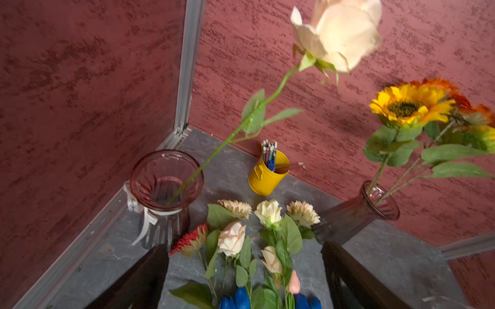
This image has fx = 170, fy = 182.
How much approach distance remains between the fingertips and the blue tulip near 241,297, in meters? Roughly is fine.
0.12 m

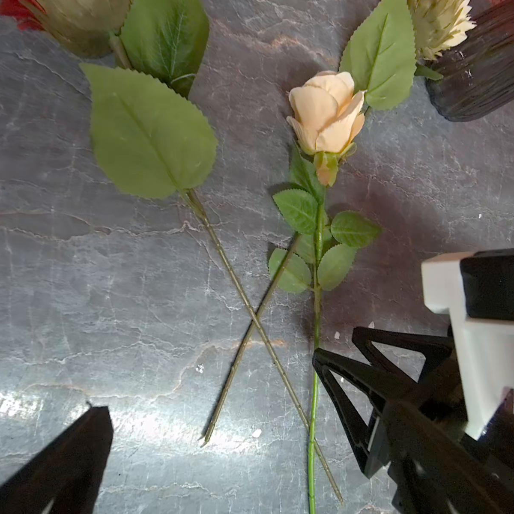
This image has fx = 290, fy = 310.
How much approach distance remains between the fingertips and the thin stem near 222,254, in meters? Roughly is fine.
0.15 m

